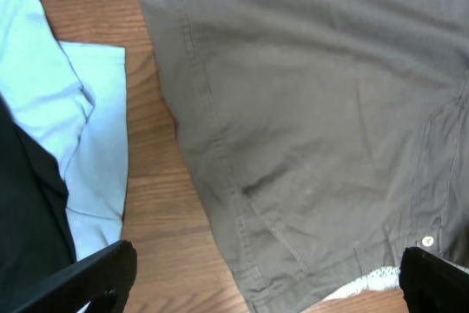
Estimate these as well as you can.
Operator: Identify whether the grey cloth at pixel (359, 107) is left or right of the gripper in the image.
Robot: I'd say right.
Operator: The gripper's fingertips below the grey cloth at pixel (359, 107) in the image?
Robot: Yes.
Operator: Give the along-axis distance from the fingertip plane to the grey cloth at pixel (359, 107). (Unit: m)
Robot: Still 0.241 m.
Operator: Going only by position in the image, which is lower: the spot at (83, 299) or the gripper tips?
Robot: The spot at (83, 299) is lower in the image.
